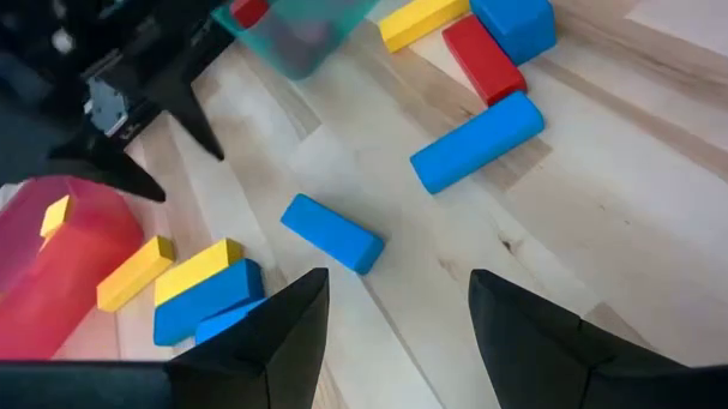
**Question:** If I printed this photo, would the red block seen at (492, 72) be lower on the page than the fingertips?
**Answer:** no

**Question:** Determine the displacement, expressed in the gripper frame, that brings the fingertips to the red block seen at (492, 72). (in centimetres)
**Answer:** 6.6 cm right, 5.9 cm up and 15.6 cm forward

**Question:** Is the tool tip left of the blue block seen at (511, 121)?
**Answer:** yes

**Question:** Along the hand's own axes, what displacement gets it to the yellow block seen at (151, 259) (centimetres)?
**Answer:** 18.9 cm left, 8.4 cm down and 19.1 cm forward

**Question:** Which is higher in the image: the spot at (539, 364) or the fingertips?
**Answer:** the fingertips

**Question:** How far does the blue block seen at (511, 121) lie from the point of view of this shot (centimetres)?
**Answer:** 21.6 cm

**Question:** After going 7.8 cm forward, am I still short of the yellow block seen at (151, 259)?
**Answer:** yes

